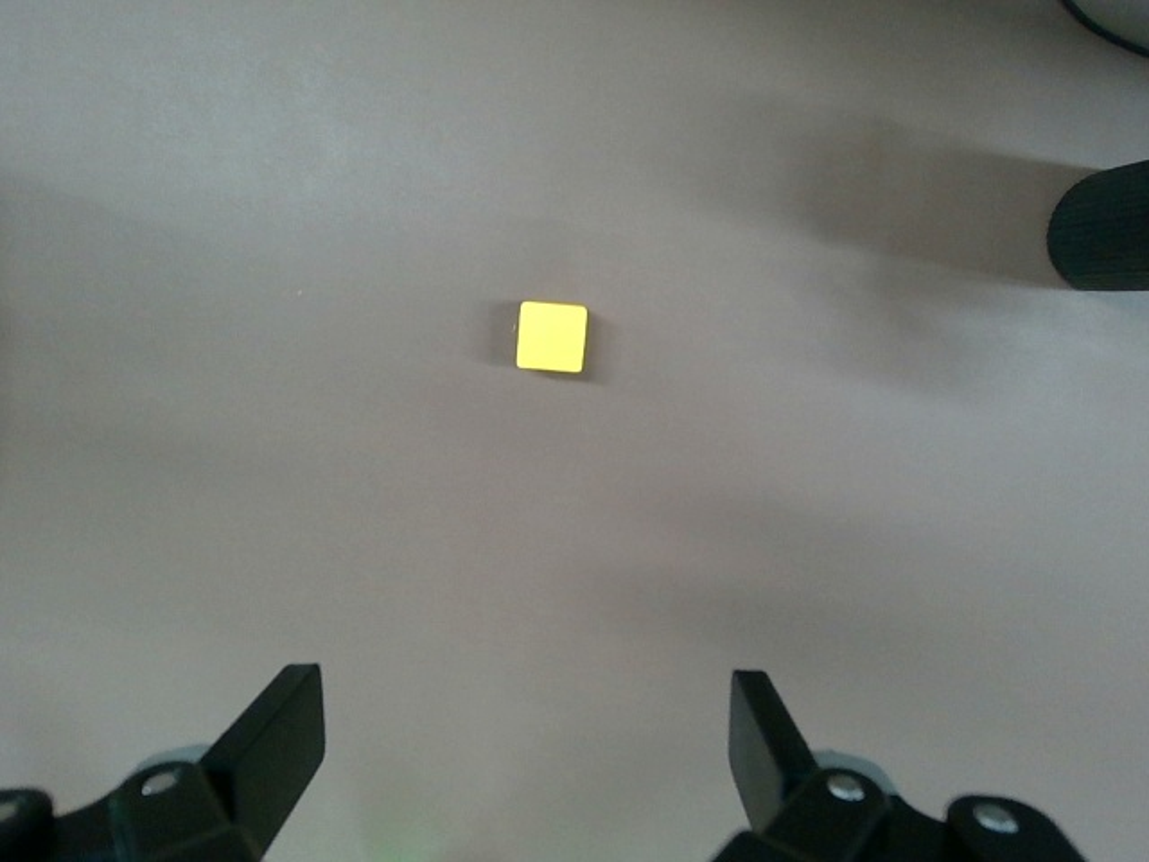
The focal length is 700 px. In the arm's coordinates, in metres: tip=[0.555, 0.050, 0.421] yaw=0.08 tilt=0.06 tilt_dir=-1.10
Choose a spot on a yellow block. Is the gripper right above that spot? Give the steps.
Yellow block: at (552, 327)
Going straight down, the gripper lands at: (549, 418)
Error right in the picture ≈ 0.004 m
Error up in the picture ≈ 0.076 m
Picture right, in the arm's axes = (cos(yaw), sin(yaw)) = (cos(0.08), sin(0.08)) = (0.997, 0.080)
Picture up, in the arm's axes = (-sin(yaw), cos(yaw)) = (-0.080, 0.997)
Move = error right * picture right + error up * picture up = 0.004 * (0.997, 0.080) + 0.076 * (-0.080, 0.997) = (-0.002, 0.076) m
Target = tip + move = (0.555, 0.050) + (-0.002, 0.076) = (0.553, 0.126) m
Distance to move = sqrt((-0.002)^2 + 0.076^2) = 0.076 m
Lined up (within 0.02 m)? 0.076 >= 0.02, so no
